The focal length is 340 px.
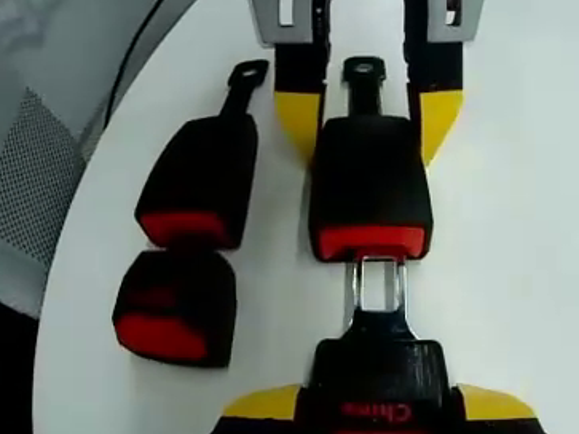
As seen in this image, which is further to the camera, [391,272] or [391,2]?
[391,2]

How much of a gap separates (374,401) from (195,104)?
8.86 inches

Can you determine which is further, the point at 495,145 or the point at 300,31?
the point at 495,145

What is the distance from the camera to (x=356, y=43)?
24.6 centimetres

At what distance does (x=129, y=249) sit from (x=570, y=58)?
388 millimetres

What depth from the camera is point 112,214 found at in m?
0.195

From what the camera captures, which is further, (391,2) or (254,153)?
(391,2)

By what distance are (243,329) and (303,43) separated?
12.5 centimetres

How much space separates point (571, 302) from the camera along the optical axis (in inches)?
4.73

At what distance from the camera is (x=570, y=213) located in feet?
0.479

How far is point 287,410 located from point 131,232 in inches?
5.58

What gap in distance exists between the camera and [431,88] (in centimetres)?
13.7

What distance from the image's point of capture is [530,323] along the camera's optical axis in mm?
121

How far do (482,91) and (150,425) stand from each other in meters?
0.283

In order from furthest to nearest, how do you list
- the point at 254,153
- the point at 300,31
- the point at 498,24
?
1. the point at 498,24
2. the point at 254,153
3. the point at 300,31

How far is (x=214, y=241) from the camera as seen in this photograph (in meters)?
0.151

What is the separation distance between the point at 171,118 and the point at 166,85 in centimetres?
5.4

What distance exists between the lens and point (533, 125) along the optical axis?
181 mm

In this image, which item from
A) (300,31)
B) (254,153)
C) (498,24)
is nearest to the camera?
(300,31)

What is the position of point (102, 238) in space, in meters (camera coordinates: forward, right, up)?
(0.186, -0.117, -0.010)

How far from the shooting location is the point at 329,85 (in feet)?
0.718

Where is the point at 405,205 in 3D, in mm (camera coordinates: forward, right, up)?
(133, 47, 5)

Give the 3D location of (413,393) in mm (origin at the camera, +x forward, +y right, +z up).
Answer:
(99, 41, -61)
